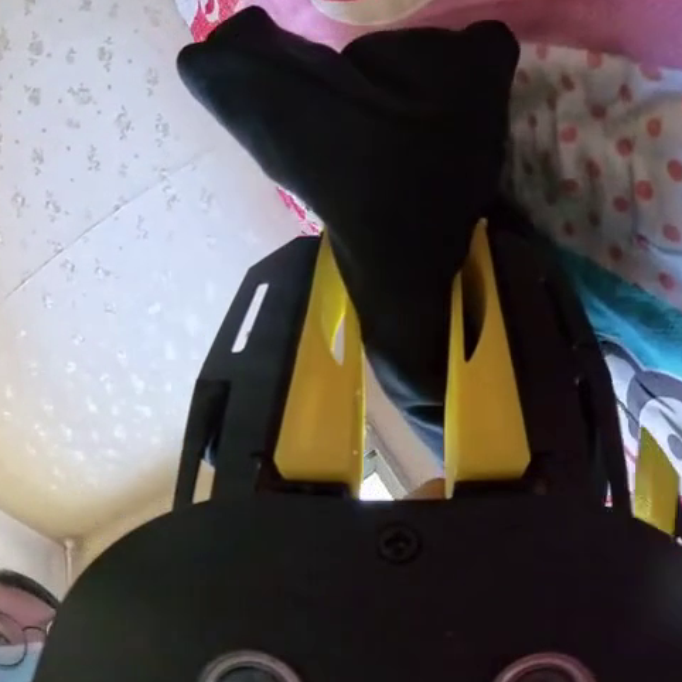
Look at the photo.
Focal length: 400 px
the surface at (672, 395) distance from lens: 160 mm
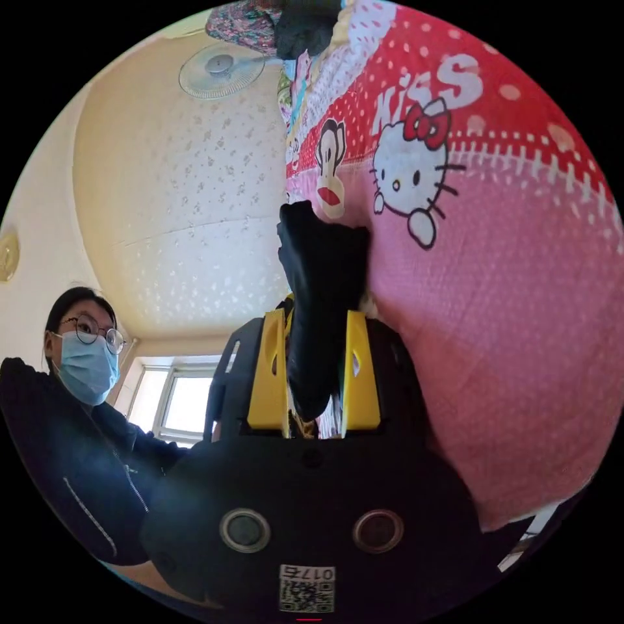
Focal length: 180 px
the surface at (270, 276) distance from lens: 1546 mm
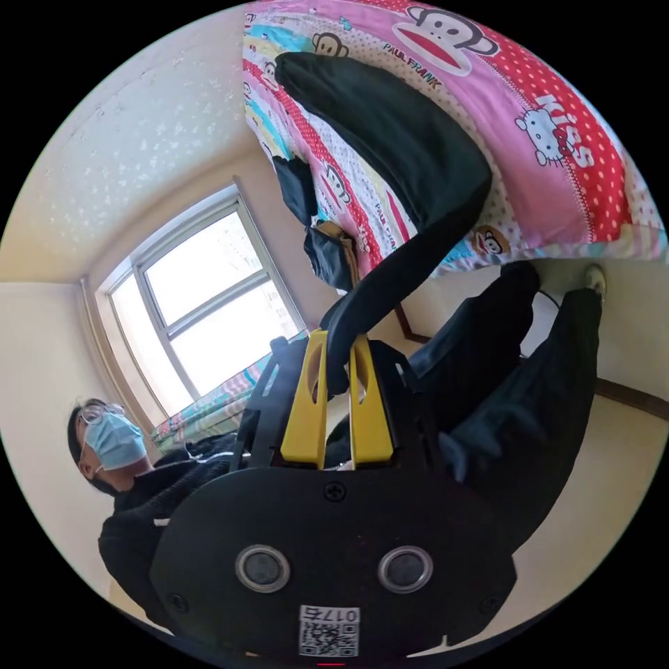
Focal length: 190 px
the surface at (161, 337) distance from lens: 1375 mm
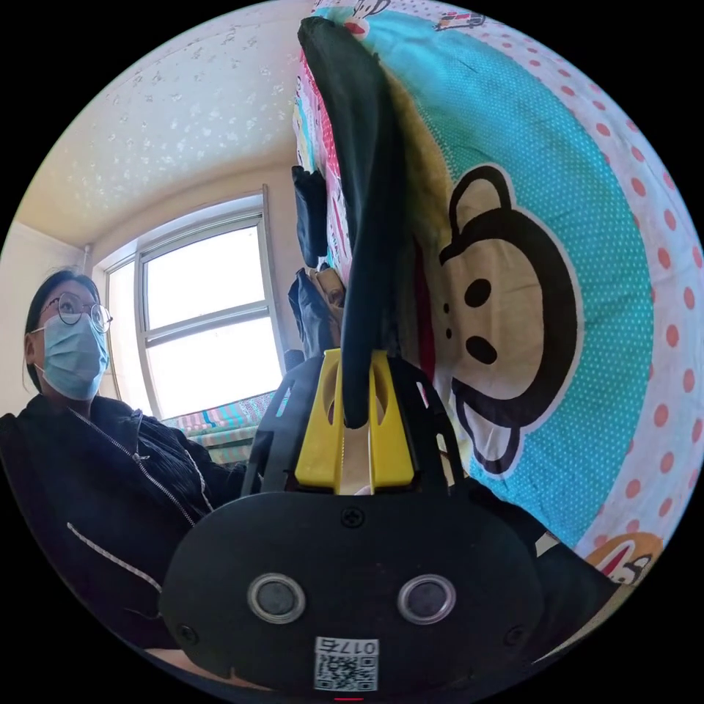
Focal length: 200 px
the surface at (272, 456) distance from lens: 65 mm
